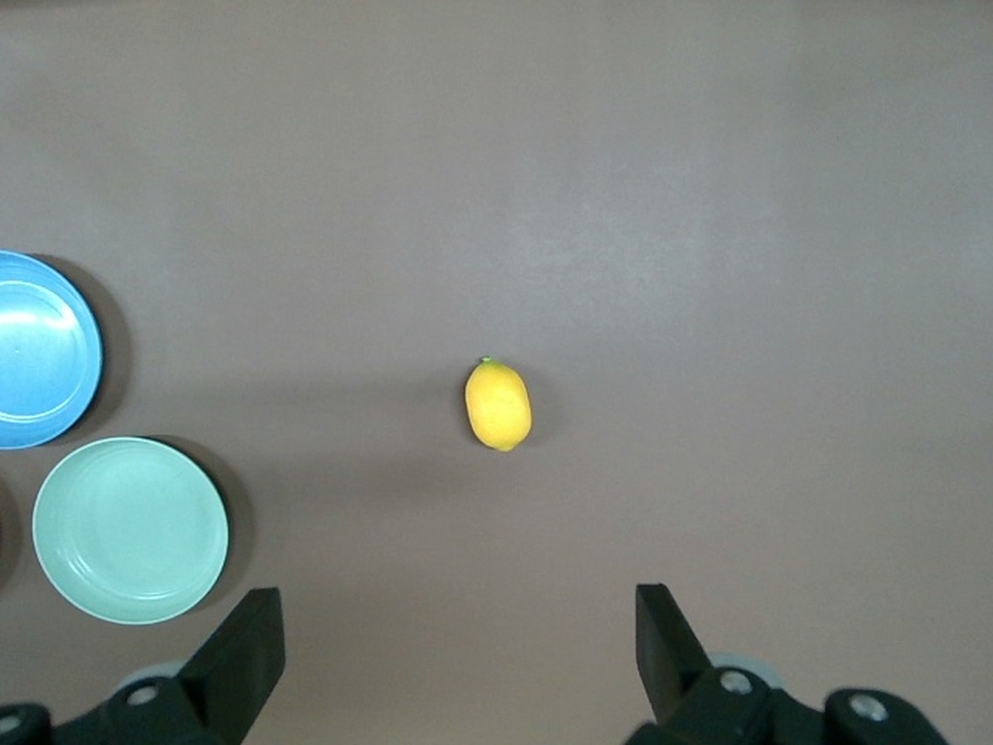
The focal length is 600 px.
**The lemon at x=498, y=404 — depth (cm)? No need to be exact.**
It's roughly 56 centimetres from the lens.

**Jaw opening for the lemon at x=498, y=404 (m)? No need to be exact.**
That'd be about 0.06 metres.

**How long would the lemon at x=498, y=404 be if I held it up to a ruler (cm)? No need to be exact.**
I'd put the lemon at x=498, y=404 at 9 centimetres.

